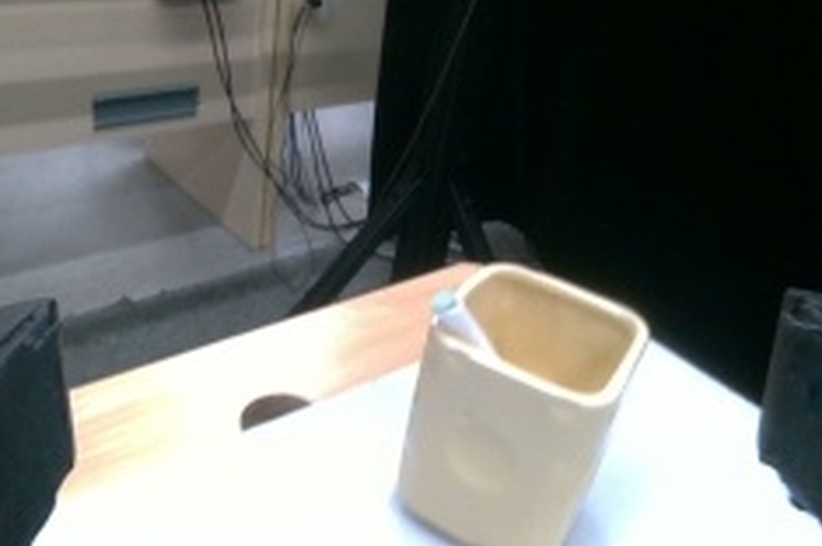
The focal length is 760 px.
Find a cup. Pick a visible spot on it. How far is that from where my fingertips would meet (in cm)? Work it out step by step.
Where the fingertips would meet: at (405, 324), depth ≈ 11.2 cm
Cup: at (512, 411), depth ≈ 30.3 cm
Ahead = object depth - fingertip depth = 30.3 - 11.2 = 19.1 cm
Right of the fingertips ≈ 6.1 cm
Down from the fingertips ≈ 4.6 cm
Total distance = sqrt(ahead^2 + right^2 + down^2) = sqrt(19.1^2 + 6.1^2 + 4.6^2) = 20.6 cm
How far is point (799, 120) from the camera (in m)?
1.059
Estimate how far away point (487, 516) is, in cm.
32.9
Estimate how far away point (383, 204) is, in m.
1.544
